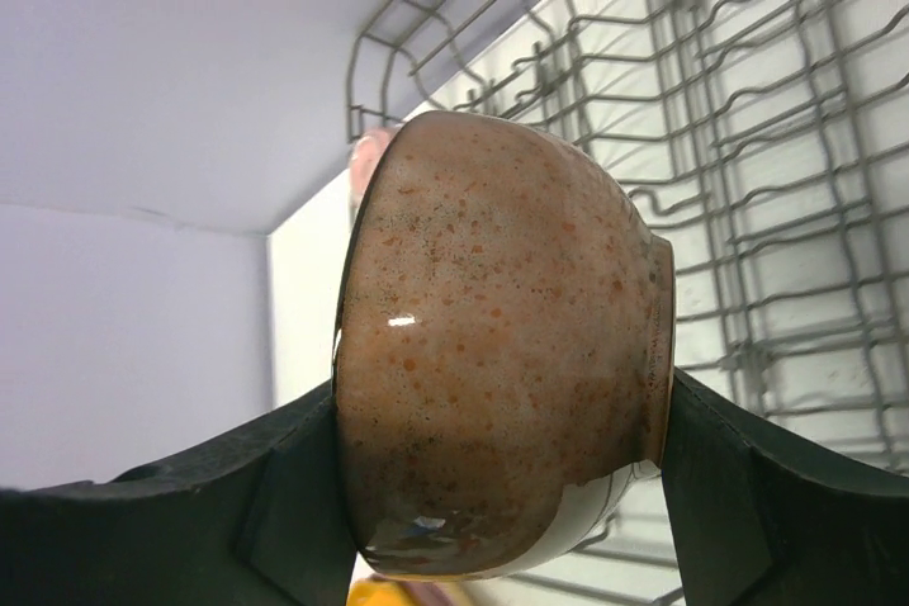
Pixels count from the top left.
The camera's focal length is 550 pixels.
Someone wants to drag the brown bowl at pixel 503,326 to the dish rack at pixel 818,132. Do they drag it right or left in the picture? right
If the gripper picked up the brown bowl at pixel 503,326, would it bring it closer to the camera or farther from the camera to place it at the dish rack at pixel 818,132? farther
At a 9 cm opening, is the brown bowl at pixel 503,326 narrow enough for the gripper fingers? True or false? true
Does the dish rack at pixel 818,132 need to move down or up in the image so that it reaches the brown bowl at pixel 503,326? down
